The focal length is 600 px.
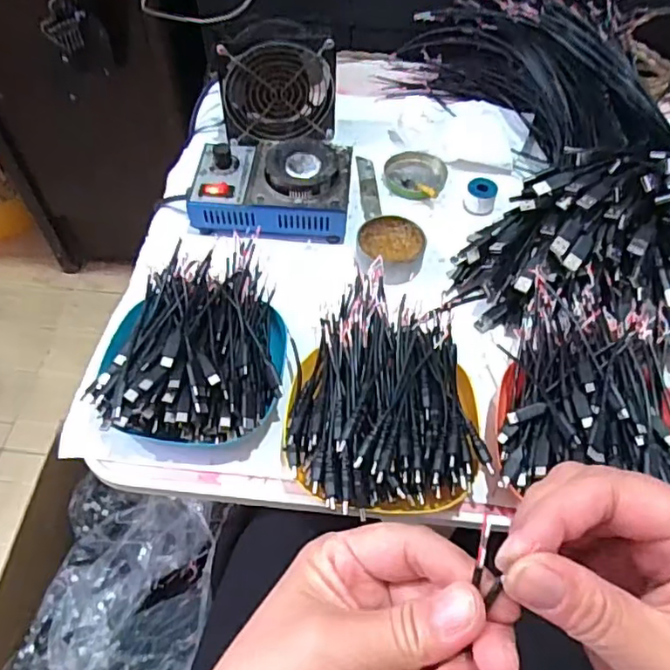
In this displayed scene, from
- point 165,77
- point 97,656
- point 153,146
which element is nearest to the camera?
point 97,656

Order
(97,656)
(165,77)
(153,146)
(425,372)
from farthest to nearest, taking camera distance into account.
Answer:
1. (153,146)
2. (165,77)
3. (97,656)
4. (425,372)

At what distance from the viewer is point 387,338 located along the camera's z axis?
45.6cm

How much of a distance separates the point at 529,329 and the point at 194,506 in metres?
0.399

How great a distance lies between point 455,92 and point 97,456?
0.573 metres

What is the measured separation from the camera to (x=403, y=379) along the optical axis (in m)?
0.439

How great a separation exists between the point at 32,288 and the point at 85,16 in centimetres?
63.1

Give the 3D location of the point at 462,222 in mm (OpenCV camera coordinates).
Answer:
(129, -113, 608)

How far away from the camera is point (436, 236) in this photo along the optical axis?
0.597 m

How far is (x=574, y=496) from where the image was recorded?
199 millimetres

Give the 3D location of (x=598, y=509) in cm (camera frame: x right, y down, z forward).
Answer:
(8.6, 5.7, 19.7)

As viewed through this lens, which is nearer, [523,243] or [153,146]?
[523,243]

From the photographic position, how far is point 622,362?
428 millimetres

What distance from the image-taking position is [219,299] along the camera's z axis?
0.482 meters

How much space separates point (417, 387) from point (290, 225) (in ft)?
0.717

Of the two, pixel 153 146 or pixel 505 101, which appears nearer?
pixel 505 101

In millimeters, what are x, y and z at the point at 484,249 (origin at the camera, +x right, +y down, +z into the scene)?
(131, -75, 530)

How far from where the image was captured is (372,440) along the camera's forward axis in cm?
40.2

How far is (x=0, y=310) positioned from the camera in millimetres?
1208

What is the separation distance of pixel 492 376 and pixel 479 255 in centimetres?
11.0

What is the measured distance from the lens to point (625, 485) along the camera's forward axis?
0.200m

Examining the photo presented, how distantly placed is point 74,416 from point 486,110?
513 mm
